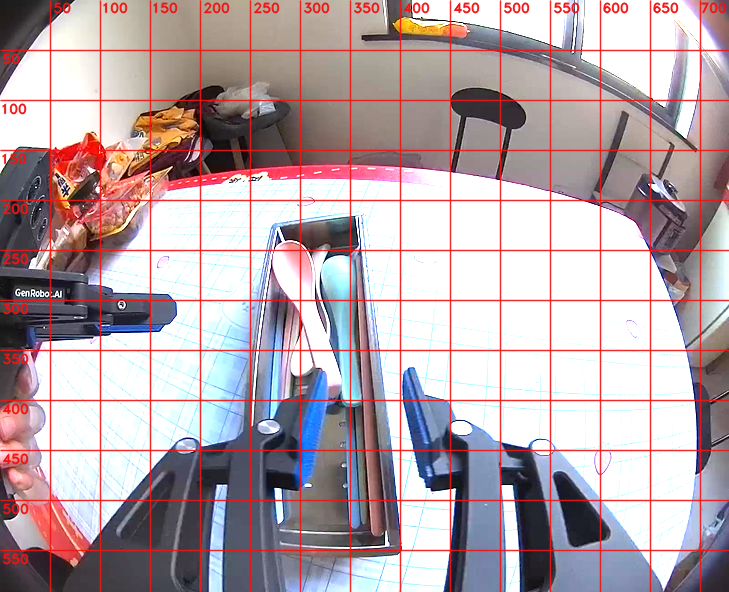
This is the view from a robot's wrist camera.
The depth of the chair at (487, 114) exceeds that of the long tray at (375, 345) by 19.0 in.
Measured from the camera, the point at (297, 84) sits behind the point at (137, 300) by 27.9 in.
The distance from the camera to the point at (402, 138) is 38.5 in.
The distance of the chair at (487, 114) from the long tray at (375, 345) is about 34.7 in.
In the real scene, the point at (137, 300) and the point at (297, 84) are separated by 44.1 in, point to point.
